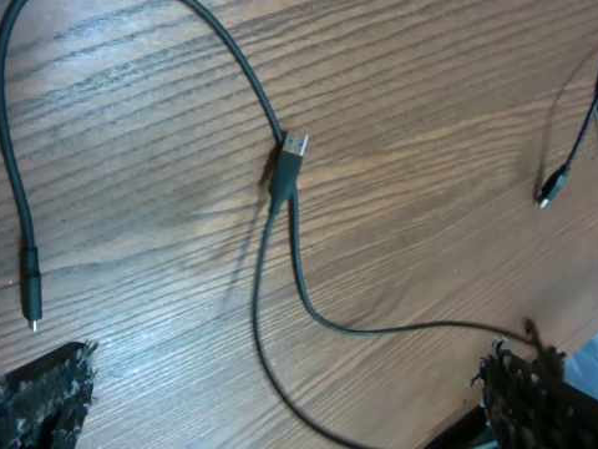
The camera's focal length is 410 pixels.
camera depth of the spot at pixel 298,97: 9.4 inches
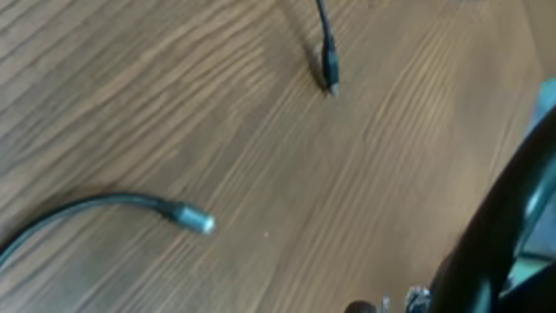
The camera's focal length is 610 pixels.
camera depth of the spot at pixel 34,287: 11.8 inches
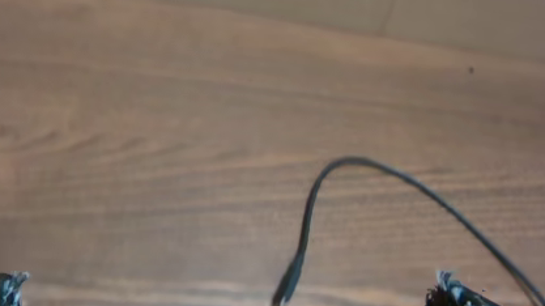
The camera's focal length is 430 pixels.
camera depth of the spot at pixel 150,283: 9.3 inches
